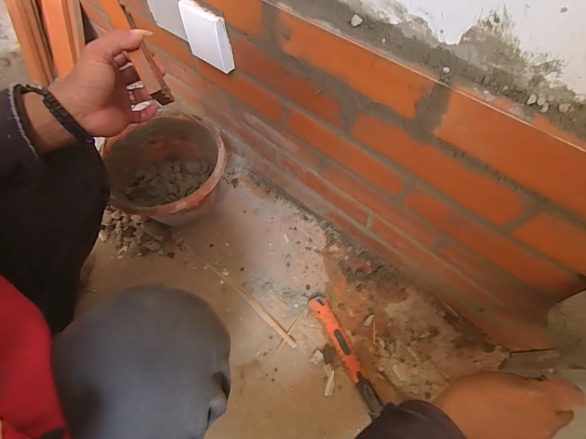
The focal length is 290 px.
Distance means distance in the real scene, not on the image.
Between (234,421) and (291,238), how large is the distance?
1.169 ft

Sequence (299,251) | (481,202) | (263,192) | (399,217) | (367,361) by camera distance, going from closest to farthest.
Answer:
(481,202) → (399,217) → (367,361) → (299,251) → (263,192)

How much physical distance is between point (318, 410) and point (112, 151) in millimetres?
633

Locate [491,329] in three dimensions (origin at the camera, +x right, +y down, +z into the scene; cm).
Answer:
(35.8, 19.7, 52.3)

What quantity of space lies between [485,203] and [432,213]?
0.080 m

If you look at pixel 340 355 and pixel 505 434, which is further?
pixel 340 355

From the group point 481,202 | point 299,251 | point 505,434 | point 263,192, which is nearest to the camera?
point 505,434

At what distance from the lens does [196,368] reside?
0.219 m

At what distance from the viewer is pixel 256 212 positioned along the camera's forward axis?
690 millimetres

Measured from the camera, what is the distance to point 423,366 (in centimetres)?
52.7

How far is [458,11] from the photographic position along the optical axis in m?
0.271

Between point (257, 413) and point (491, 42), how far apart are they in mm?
606

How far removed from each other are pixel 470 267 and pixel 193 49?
58.7cm

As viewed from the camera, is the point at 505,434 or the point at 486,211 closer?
the point at 505,434

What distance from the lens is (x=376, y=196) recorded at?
0.490 m

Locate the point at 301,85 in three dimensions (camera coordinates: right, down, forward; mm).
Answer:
(12, -195, 421)

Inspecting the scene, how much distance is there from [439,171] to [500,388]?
0.796ft

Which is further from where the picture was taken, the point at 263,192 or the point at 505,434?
the point at 263,192

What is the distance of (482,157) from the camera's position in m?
0.312

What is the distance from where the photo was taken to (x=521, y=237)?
13.54 inches

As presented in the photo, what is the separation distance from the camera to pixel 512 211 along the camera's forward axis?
1.084 feet

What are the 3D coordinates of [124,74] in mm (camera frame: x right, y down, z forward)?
(-225, -193, 388)

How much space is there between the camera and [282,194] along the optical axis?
710 mm
